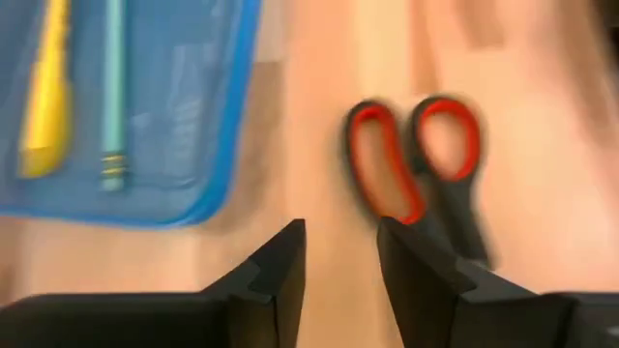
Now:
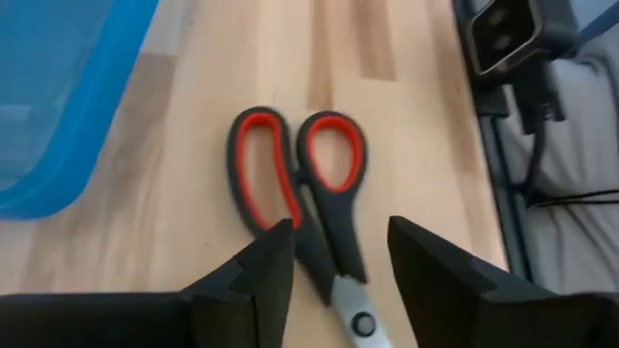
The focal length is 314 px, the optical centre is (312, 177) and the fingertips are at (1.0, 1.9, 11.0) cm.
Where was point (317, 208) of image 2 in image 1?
[438, 196]
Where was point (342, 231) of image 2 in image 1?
[463, 218]
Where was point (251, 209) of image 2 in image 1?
[371, 201]
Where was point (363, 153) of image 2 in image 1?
[478, 135]
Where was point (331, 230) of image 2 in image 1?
[455, 218]
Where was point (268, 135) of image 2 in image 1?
[379, 127]
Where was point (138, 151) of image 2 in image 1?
[263, 157]
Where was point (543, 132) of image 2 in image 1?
out of view
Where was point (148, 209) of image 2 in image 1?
[278, 209]
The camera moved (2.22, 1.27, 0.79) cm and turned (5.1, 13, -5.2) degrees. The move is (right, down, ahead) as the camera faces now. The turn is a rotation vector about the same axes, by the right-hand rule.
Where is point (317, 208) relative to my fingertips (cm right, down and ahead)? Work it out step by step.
In image 1: (438, 196)
Lens distortion: small
Corrected for the turn = (438, 196) rotated by (-5.1, -13, 5.2) degrees = (359, 230)
Parallax in x = 359 - 317 = 42 px
Pixels from centre = 359 - 312 = 47 px
Depth = (focal length * move right - pixels from centre * move ahead) / parallax = (314 * 2.22 - 47 * 0.79) / 42 = (697.08 - 37.13) / 42 = 659.95 / 42 = 15.7 cm
Right of the camera = (x - centre x) * depth / focal length = (317 - 312) * 15.7 / 314 = 0.2 cm
Down from the camera = (y - centre y) * depth / focal length = (208 - 177) * 15.7 / 314 = 1.6 cm
From the fingertips = (right, down, depth) - fingertips = (0.2, 1.6, 15.7) - (1.0, 1.9, 11.0) = (-0.8, -0.3, 4.7) cm
Is that point where the fingertips would close? no
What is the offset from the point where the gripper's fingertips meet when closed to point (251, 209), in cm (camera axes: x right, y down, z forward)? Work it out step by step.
In image 1: (371, 201)
Lens distortion: small
Corrected for the turn = (371, 201) rotated by (-5.1, -13, 5.2) degrees = (296, 231)
Parallax in x = 296 - 251 = 45 px
Pixels from centre = 296 - 312 = -16 px
Depth = (focal length * move right - pixels from centre * move ahead) / parallax = (314 * 2.22 - (-16) * 0.79) / 45 = (697.08 - (-12.64)) / 45 = 709.72 / 45 = 15.8 cm
Right of the camera = (x - centre x) * depth / focal length = (251 - 312) * 15.8 / 314 = -3.1 cm
Down from the camera = (y - centre y) * depth / focal length = (209 - 177) * 15.8 / 314 = 1.6 cm
From the fingertips = (right, down, depth) - fingertips = (-3.1, 1.6, 15.8) - (1.0, 1.9, 11.0) = (-4.1, -0.3, 4.8) cm
Is that point where the fingertips would close? no
